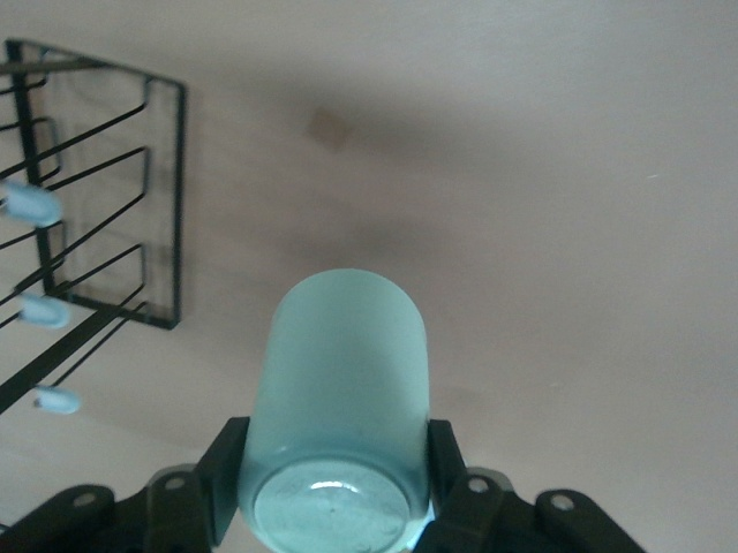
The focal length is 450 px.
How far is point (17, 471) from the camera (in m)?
0.588
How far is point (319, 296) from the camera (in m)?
0.178
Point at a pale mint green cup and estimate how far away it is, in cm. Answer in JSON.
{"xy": [334, 480], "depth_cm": 11.9}
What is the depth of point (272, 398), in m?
0.140
